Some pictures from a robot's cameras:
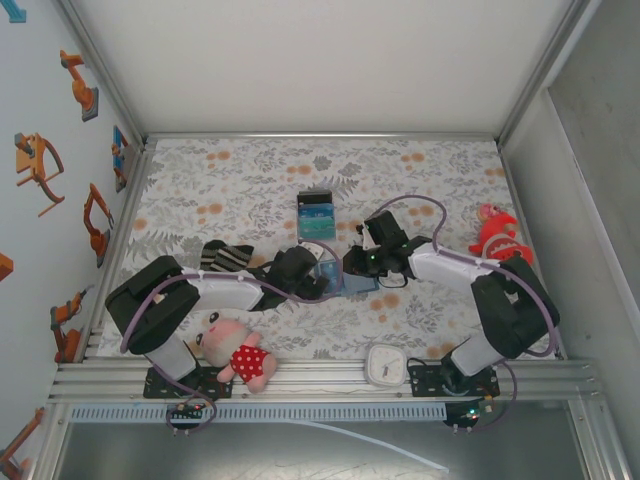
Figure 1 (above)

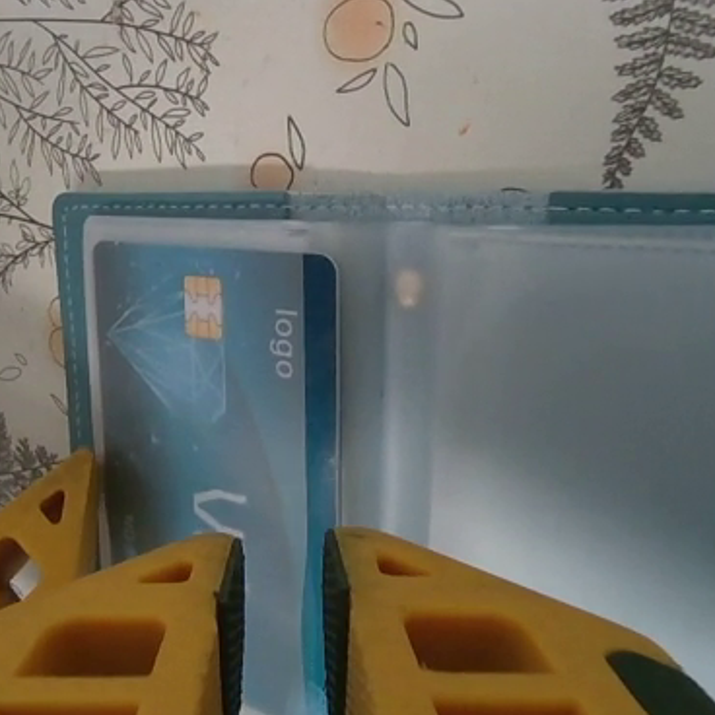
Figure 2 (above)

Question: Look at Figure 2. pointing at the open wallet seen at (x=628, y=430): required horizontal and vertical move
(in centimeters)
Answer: right 4.9 centimeters / up 0.6 centimeters

